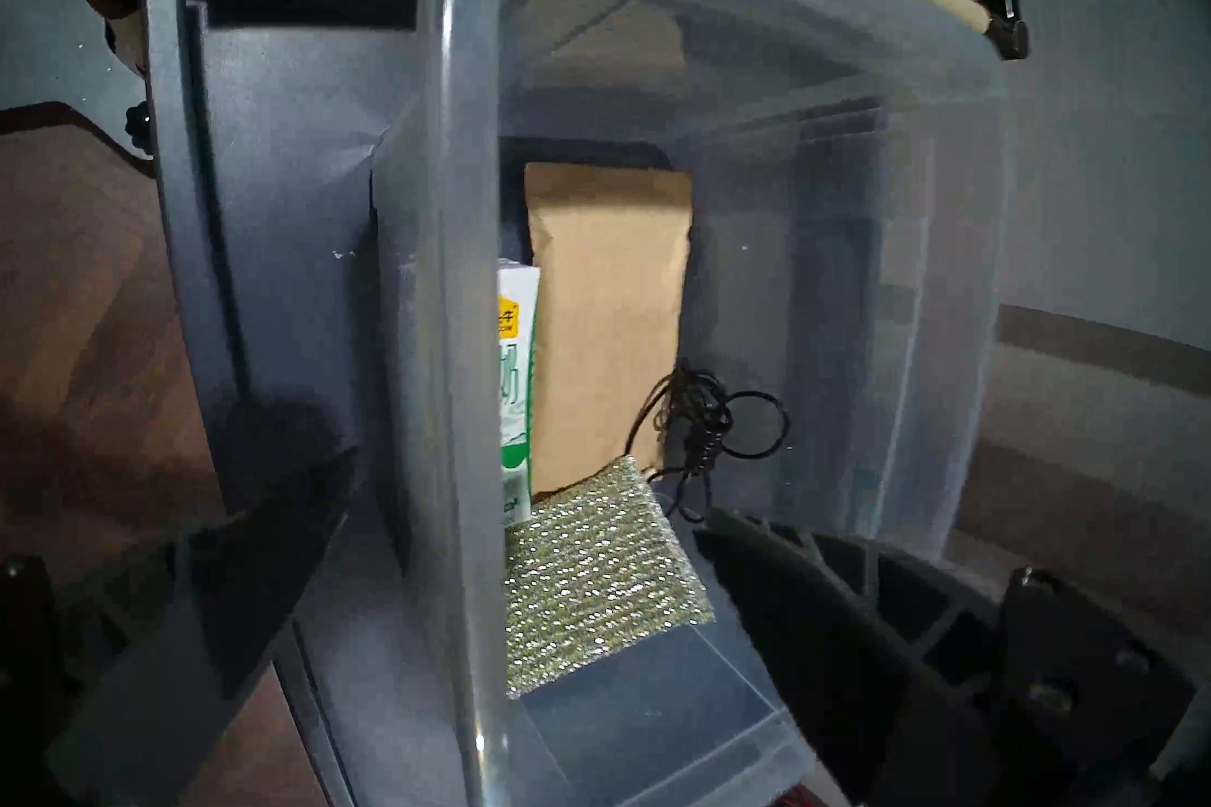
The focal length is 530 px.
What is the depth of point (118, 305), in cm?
85.8
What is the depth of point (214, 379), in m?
0.16
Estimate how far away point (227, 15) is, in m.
0.19
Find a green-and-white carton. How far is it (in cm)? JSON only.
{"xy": [516, 280], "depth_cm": 23.0}
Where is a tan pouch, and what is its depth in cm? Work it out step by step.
Location: (609, 231)
Endpoints: (607, 168), (613, 459)
Span in pixels = sqrt((613 - 607)^2 + (459 - 168)^2) = 291 px
Physical span: about 15.4 cm
Depth = focal length * physical span / span in pixels = 530 * 15.4 / 291 = 28.0 cm
